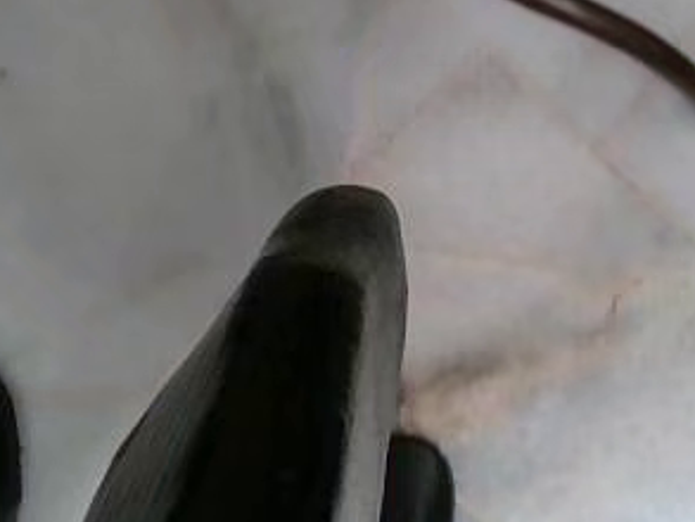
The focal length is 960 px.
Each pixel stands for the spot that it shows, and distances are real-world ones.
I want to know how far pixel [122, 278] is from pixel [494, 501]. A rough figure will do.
30 centimetres

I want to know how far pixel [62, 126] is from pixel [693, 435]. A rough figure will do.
49 centimetres

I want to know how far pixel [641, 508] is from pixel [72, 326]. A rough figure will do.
41 centimetres

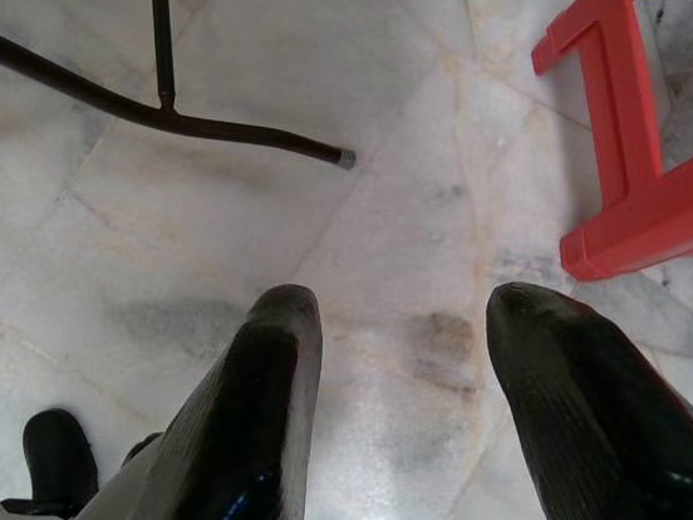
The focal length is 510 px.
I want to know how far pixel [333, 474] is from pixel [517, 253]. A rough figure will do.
37 centimetres

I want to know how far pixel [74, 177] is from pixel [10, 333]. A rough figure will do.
22 centimetres

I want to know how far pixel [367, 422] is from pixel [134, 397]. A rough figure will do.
29 centimetres

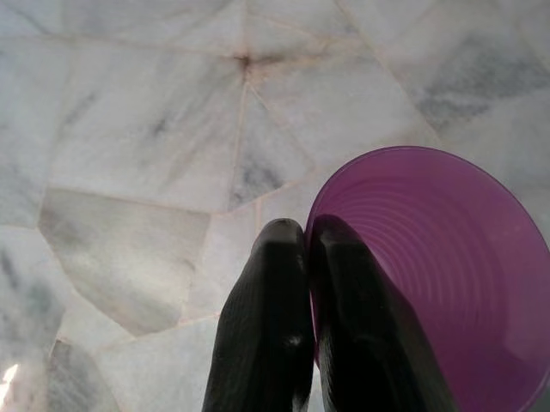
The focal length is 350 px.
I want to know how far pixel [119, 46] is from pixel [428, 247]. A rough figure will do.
88 centimetres

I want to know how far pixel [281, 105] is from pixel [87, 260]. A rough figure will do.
51 centimetres

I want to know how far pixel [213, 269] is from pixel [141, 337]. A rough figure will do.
20 centimetres

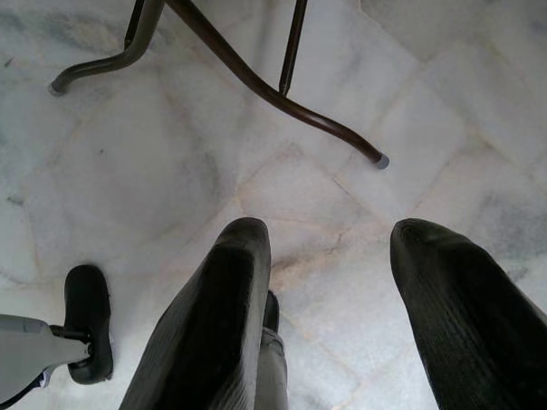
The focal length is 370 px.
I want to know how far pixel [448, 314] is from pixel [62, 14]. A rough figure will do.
89 centimetres

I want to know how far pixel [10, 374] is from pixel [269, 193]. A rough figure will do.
44 centimetres

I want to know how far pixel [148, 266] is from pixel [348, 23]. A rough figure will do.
60 centimetres

